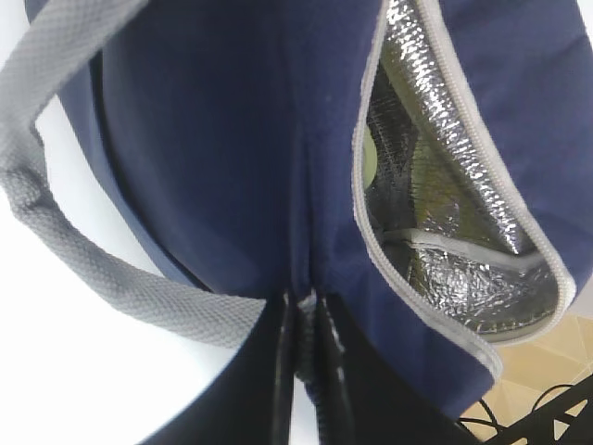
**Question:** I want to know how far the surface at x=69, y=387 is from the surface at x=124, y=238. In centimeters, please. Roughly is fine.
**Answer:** 9

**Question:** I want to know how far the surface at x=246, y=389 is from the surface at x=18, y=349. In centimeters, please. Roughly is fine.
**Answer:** 25

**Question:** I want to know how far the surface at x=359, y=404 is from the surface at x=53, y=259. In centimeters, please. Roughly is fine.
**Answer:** 25

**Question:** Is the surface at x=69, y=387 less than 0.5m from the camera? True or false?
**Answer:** true

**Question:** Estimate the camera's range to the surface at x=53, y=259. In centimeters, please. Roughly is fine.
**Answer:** 27

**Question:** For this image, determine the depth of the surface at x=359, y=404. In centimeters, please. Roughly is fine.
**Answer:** 7

